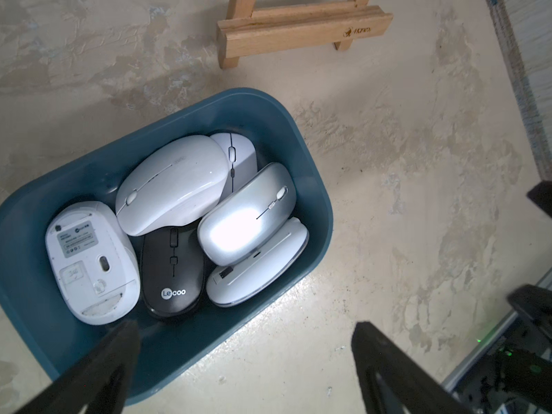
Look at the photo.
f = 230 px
| point (329, 130) z distance from camera | 29.8 cm. |
| distance from point (329, 130) to point (277, 92) | 8.0 cm. |
| point (525, 400) distance from lens | 41.9 cm. |
| point (277, 92) range from camera | 26.7 cm. |
